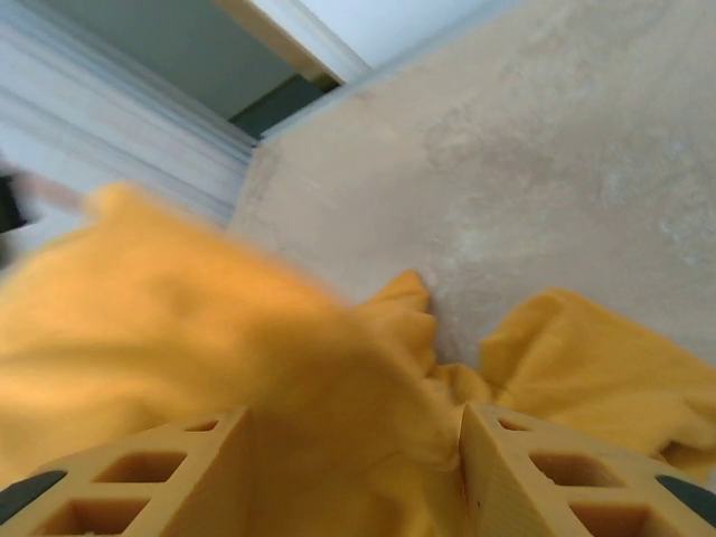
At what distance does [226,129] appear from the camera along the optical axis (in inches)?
34.52

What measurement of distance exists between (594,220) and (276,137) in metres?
0.62

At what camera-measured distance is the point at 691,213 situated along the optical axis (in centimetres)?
28.3

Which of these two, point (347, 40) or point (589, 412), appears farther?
point (347, 40)

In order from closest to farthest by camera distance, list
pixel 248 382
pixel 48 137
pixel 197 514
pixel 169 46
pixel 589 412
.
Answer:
pixel 197 514 → pixel 248 382 → pixel 589 412 → pixel 48 137 → pixel 169 46

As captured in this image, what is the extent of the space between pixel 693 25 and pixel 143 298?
16.69 inches

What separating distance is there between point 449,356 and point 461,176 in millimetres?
183

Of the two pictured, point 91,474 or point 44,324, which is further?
point 44,324

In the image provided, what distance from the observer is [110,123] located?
752 millimetres

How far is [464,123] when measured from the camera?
18.42 inches

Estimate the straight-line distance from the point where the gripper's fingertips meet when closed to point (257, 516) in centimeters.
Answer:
2.9

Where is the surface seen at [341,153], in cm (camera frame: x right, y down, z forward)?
(-1.9, -15.9, 62.8)

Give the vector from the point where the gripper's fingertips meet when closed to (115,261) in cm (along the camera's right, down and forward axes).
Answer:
(-5.6, -3.5, 0.6)

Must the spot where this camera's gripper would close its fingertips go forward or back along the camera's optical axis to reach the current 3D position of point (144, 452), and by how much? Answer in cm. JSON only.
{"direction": "back", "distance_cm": 2.1}

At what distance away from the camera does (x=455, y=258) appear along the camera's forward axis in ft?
1.34

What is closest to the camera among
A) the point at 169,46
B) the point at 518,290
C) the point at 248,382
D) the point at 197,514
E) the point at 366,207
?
the point at 197,514

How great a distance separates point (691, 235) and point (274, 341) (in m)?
0.30

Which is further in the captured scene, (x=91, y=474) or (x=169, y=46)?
(x=169, y=46)

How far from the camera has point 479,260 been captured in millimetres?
389

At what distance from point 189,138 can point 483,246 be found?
26.32 inches

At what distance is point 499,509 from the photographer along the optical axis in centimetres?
7.2

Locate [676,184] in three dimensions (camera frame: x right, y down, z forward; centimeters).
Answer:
(21.8, -5.5, 29.6)

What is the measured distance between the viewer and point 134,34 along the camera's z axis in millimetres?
2840

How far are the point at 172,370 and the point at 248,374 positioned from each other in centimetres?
1.6

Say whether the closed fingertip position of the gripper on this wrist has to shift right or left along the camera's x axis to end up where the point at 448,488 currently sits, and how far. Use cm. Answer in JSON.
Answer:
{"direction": "right", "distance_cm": 1.9}

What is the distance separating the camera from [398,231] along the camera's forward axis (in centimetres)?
47.9

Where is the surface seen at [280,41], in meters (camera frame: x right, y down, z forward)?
(-0.126, -0.376, 0.735)
